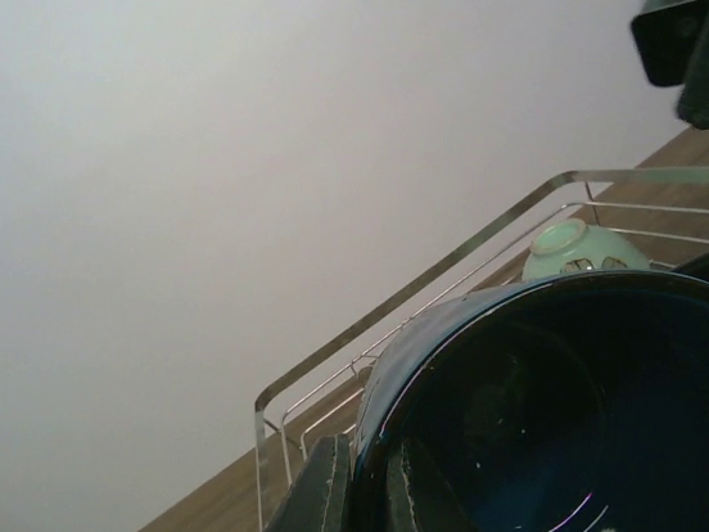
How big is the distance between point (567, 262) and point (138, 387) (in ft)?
1.69

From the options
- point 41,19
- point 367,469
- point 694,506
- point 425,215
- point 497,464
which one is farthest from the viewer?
point 425,215

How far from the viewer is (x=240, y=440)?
2.189 feet

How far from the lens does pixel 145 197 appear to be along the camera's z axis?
58.3 cm

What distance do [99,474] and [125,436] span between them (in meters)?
0.06

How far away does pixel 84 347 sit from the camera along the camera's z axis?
1.972ft

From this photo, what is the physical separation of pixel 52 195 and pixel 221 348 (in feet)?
0.85

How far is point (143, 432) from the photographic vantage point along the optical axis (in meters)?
0.64

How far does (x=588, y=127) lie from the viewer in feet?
2.25

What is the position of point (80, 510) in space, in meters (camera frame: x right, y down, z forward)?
(-0.353, 0.315, 0.640)

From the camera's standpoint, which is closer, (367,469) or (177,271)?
(367,469)

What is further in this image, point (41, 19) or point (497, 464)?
point (41, 19)

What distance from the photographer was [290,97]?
0.59 metres

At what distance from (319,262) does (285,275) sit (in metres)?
0.04

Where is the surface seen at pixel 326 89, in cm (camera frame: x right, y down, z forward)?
(-3.2, -20.9, 60.2)

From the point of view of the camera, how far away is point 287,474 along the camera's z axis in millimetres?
558

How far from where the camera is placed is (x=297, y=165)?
0.61m

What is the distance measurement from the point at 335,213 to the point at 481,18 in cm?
30.0

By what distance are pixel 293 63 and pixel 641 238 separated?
441mm

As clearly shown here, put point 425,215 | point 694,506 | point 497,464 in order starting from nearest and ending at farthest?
point 694,506 < point 497,464 < point 425,215

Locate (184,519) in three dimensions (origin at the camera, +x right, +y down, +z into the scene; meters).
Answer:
(-0.211, 0.315, 0.615)

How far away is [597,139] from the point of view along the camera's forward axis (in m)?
0.69

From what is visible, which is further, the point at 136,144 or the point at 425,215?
the point at 425,215
